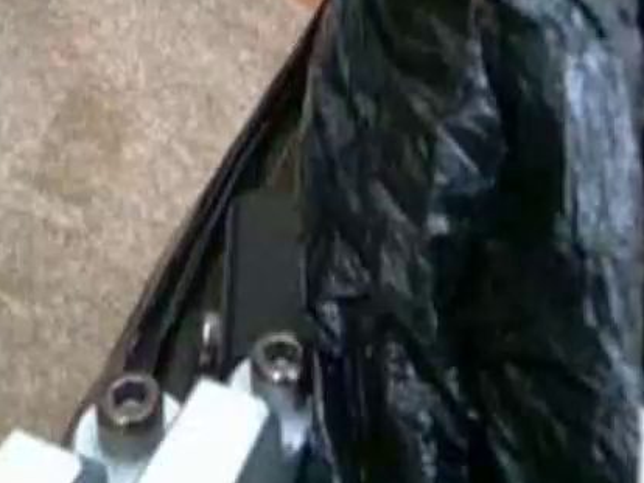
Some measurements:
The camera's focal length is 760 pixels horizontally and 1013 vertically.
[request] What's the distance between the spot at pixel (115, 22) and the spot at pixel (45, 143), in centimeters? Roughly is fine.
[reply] 12 cm
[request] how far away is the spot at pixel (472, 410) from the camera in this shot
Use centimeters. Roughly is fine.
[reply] 9 cm
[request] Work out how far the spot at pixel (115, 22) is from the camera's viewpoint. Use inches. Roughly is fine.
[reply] 21 in
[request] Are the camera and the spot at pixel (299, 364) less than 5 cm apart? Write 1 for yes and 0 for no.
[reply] 0
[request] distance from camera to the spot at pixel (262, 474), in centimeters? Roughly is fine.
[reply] 9 cm
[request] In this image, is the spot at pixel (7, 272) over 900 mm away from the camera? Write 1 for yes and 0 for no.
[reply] 0
